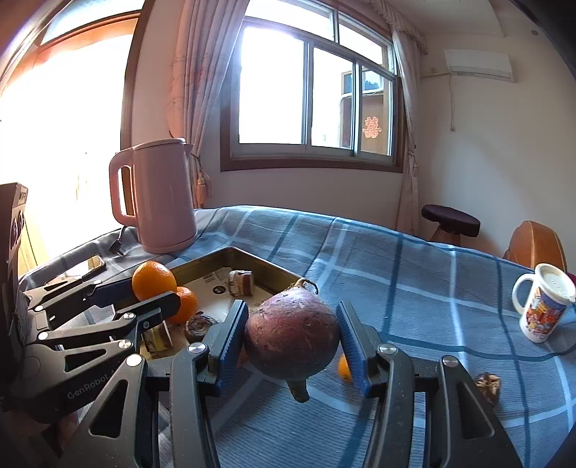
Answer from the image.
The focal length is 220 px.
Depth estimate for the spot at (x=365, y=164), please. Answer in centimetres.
170.3 cm.
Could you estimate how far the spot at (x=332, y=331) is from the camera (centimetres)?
9.3 cm.
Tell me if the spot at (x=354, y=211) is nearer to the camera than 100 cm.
Nope.
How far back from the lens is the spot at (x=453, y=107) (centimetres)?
150.1 cm.
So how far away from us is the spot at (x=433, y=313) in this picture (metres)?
0.250 m.
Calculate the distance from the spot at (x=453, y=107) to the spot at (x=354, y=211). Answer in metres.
1.704 m.
